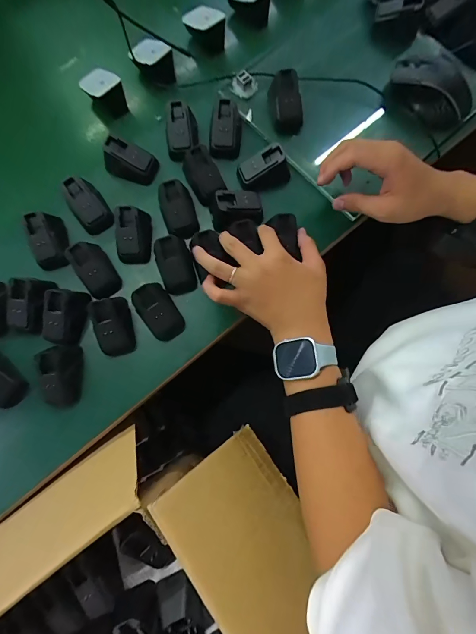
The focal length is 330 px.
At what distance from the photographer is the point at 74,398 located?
40.1cm

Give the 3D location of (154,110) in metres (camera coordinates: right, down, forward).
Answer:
(-0.124, -0.310, 0.490)

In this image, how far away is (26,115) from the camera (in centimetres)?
67.0

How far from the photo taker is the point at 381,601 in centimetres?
20.6

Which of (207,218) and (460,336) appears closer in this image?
(460,336)

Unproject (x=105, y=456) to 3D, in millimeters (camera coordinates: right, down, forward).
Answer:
(-153, 162, 379)

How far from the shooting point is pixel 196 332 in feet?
1.400

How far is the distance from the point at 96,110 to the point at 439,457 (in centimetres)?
61.6

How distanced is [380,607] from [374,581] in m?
0.016

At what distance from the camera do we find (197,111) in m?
0.500

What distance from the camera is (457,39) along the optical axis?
47.5 cm

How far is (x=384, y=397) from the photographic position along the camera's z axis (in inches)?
14.09

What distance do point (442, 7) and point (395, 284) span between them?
40.5 centimetres

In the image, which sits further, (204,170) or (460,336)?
(204,170)

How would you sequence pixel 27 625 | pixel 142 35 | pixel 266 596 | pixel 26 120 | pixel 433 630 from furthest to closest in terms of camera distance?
pixel 26 120
pixel 142 35
pixel 27 625
pixel 266 596
pixel 433 630

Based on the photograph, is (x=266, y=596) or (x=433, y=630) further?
(x=266, y=596)

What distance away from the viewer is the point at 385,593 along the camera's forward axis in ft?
0.685

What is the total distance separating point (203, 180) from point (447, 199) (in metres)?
0.290

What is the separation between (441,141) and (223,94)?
31.8cm

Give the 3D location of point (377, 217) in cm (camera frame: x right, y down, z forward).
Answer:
(16.6, -11.9, 39.1)

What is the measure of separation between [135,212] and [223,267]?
146 mm

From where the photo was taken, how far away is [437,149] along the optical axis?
459 mm

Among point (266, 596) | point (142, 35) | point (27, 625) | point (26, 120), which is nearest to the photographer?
point (266, 596)
